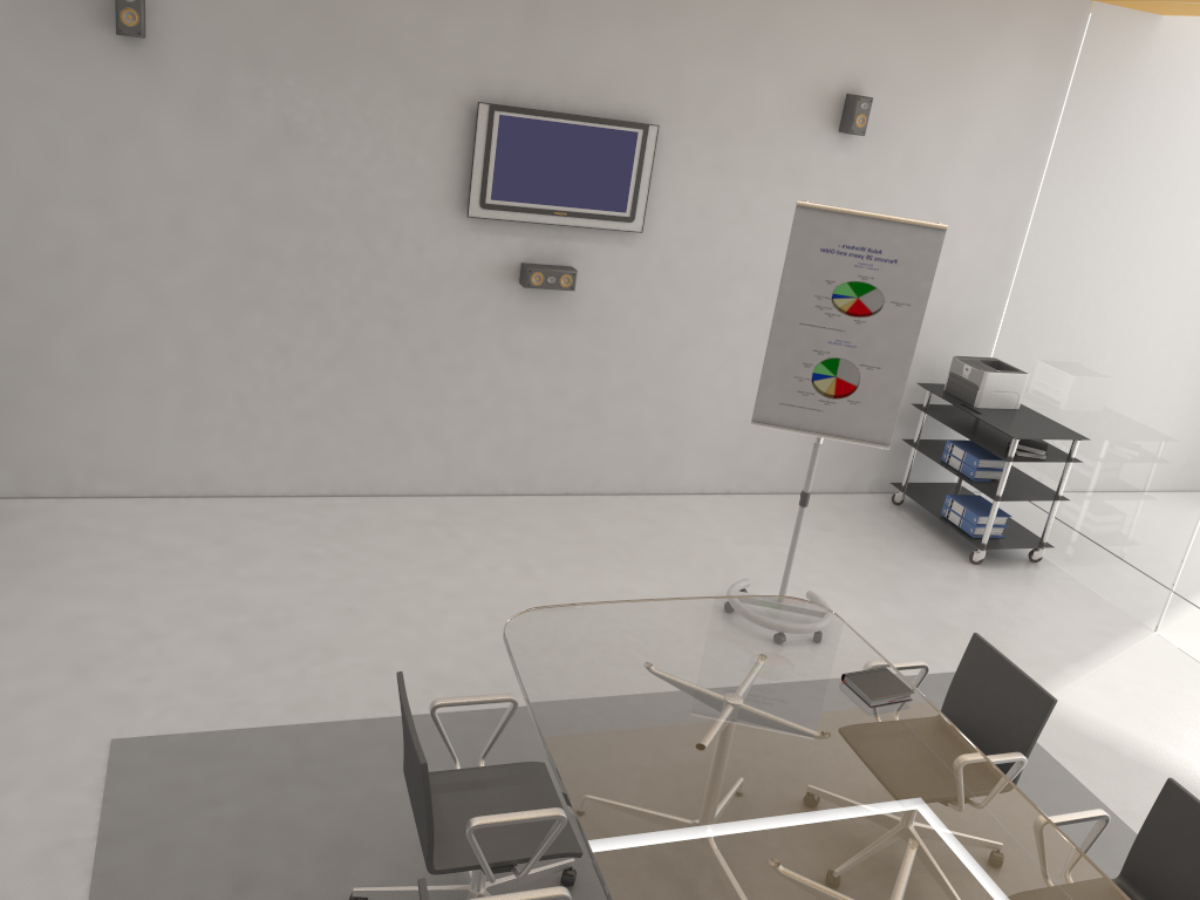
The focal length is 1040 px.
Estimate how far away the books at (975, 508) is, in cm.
653.2
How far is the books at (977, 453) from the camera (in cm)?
655.1
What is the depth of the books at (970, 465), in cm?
657.6
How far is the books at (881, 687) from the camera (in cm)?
349.2
